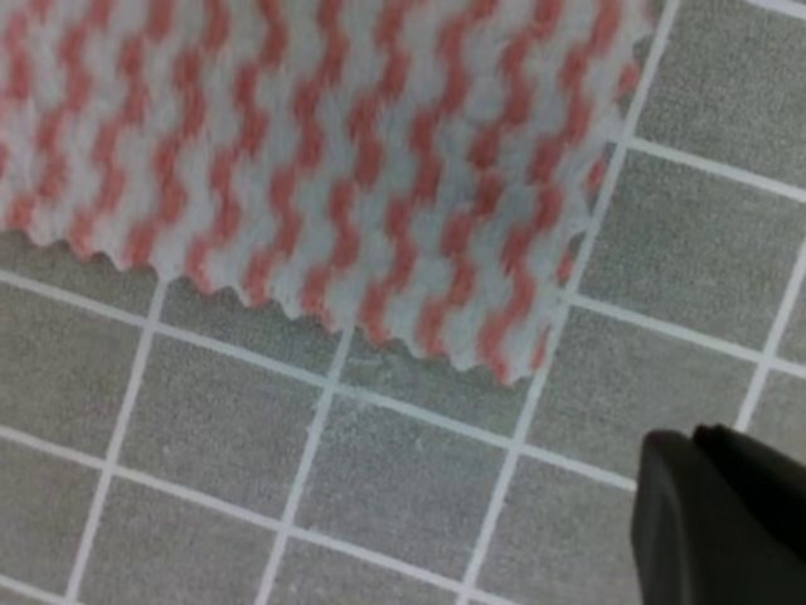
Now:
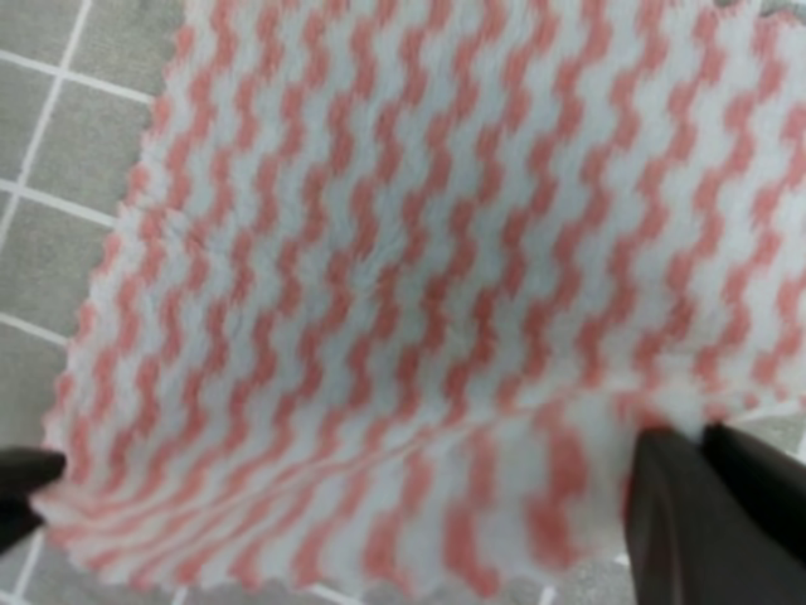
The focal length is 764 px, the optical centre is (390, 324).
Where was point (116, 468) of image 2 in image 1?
out of view
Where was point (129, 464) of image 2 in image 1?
out of view
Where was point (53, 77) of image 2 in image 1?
out of view
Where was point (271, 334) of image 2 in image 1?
out of view
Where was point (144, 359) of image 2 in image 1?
out of view
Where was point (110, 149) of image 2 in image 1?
out of view
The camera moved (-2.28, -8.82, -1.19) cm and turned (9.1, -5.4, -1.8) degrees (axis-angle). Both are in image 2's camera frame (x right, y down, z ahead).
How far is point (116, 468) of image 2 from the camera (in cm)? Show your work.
In image 1: out of view, so can't triangulate
Estimated depth ≈ 18.6 cm
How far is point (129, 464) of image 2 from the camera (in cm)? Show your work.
In image 1: out of view, so can't triangulate
Estimated depth ≈ 18.6 cm
